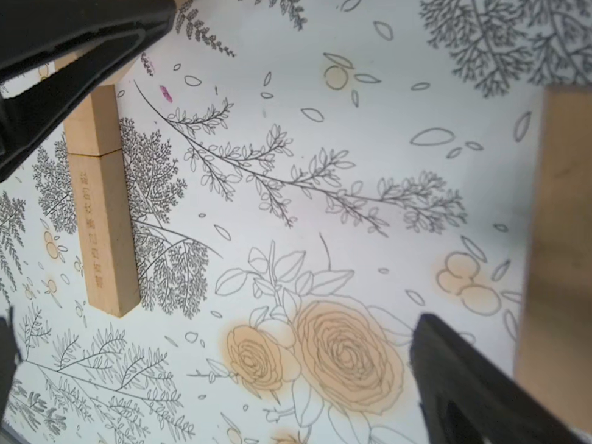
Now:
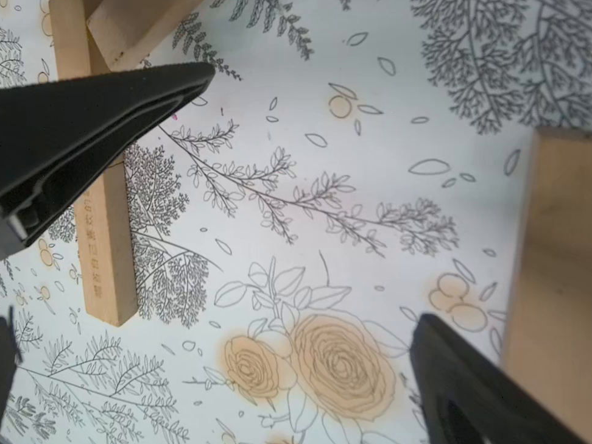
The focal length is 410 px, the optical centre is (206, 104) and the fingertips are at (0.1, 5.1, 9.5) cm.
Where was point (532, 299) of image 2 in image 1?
[547, 276]
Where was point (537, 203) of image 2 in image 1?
[549, 171]
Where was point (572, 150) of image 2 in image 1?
[586, 109]
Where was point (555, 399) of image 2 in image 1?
[573, 390]
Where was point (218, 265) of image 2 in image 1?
[217, 252]
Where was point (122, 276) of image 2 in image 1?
[123, 266]
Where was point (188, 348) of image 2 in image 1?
[191, 339]
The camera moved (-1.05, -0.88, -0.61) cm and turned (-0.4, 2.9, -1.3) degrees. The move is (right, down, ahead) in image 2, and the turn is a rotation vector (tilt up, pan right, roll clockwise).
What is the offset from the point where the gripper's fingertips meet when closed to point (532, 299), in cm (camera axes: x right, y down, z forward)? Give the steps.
Match in image 1: (547, 276)
Lens distortion: small, but non-square pixels can throw off triangulation
Depth ≈ 10.7 cm
Right of the camera ≈ 8.5 cm
Down from the camera ≈ 4.8 cm
From the fingertips = (right, down, depth) − fingertips = (8.5, 4.8, 10.7) − (0.1, 5.1, 9.5) = (8.4, -0.3, 1.2) cm
Would the fingertips close on that exact spot? no
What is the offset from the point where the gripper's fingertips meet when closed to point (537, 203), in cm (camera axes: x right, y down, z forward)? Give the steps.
Match in image 1: (549, 171)
Lens distortion: small, but non-square pixels can throw off triangulation
Depth ≈ 10.3 cm
Right of the camera ≈ 8.3 cm
Down from the camera ≈ 2.3 cm
From the fingertips = (right, down, depth) − fingertips = (8.3, 2.3, 10.3) − (0.1, 5.1, 9.5) = (8.2, -2.8, 0.8) cm
Would the fingertips close on that exact spot? no
